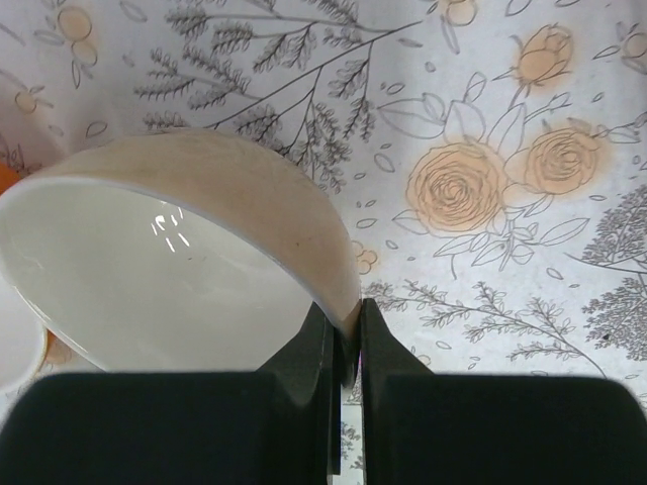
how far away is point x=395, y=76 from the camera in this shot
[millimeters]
157 mm from the camera.
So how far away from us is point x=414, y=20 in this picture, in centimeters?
The camera is 14.7 cm from point x=414, y=20.
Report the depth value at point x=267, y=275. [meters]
Roughly 0.183 m from the viewpoint.
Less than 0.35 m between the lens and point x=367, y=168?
yes
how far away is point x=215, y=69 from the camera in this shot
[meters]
Around 0.167 m.
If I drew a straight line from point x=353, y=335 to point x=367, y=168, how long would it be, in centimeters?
~8.0 cm
